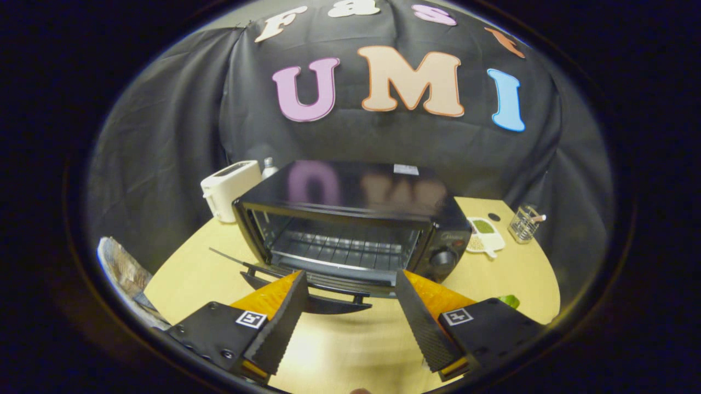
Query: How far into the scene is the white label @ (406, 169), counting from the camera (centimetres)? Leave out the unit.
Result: 33.9
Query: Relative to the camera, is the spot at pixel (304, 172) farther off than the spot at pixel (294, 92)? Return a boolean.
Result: False
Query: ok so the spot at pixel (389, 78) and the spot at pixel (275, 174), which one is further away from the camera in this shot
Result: spot at pixel (389, 78)
